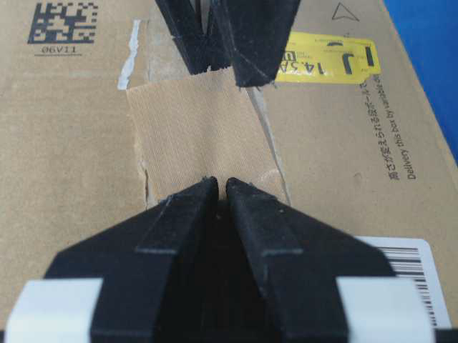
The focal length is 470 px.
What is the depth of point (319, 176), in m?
0.182
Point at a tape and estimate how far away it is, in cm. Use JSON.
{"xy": [192, 135], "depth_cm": 18.7}
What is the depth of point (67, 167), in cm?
17.6
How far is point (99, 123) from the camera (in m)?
0.188
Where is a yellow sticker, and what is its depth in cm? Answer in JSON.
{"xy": [326, 63], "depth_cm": 21.8}
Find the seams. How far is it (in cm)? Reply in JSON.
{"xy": [268, 146], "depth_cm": 18.5}
